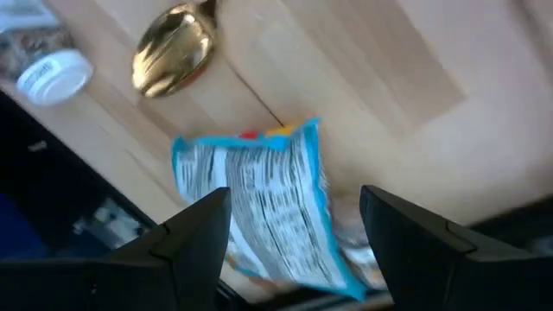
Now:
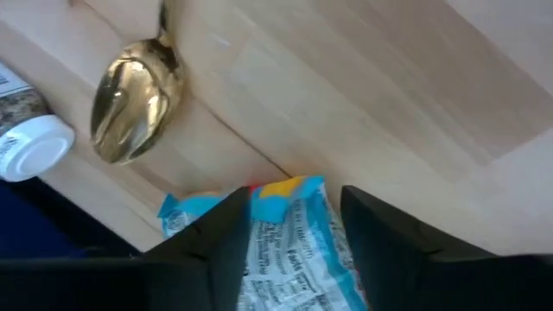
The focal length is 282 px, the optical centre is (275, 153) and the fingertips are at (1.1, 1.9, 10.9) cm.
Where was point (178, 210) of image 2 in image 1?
[191, 145]
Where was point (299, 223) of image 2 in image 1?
[299, 149]
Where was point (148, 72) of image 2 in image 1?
[198, 23]
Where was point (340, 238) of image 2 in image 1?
[321, 168]
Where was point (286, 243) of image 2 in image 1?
[288, 162]
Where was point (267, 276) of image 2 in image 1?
[270, 187]
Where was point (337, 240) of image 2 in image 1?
[320, 168]
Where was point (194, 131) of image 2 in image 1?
[215, 83]
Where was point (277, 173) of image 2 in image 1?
[275, 123]
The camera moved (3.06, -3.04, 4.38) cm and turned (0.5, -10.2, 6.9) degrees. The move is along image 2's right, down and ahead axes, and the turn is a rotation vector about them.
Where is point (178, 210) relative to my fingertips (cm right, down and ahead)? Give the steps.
Match in image 1: (191, 145)
Lens distortion: small
Corrected for the turn = (191, 145) rotated by (-0.5, 10.2, -6.9) degrees = (243, 155)
Disparity in x = 243 - 178 = 65 px
Pixels from centre = 243 - 275 = -32 px
Depth = (focal length × move right - pixels from centre × move ahead) / disparity = (282 × 3.06 - (-32) × 4.38) / 65 = (862.92 - (-140.16)) / 65 = 1003.08 / 65 = 15.4 cm
Right of the camera = (x - centre x) × depth / focal length = (178 - 275) × 15.4 / 282 = -5.3 cm
Down from the camera = (y - centre y) × depth / focal length = (210 - 153) × 15.4 / 282 = 3.1 cm
From the fingertips = (right, down, depth) - fingertips = (-5.3, 3.1, 15.4) - (1.1, 1.9, 10.9) = (-6.4, 1.2, 4.5) cm
Between the fingers? no
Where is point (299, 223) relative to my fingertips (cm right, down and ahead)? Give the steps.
Match in image 1: (299, 149)
Lens distortion: small
Corrected for the turn = (299, 149) rotated by (-0.5, 10.2, -6.9) degrees = (350, 145)
Disparity in y = 145 - 223 = -78 px
Pixels from centre = 145 - 153 = -8 px
Depth = (focal length × move down - pixels from centre × move ahead) / disparity = (282 × (-3.04) - (-8) × 4.38) / (-78) = (-857.28 - (-35.04)) / (-78) = -822.24 / (-78) = 10.5 cm
Right of the camera = (x - centre x) × depth / focal length = (299 - 275) × 10.5 / 282 = 0.9 cm
Down from the camera = (y - centre y) × depth / focal length = (223 - 153) × 10.5 / 282 = 2.6 cm
From the fingertips = (right, down, depth) - fingertips = (0.9, 2.6, 10.5) - (1.1, 1.9, 10.9) = (-0.2, 0.7, -0.4) cm
Between the fingers? yes
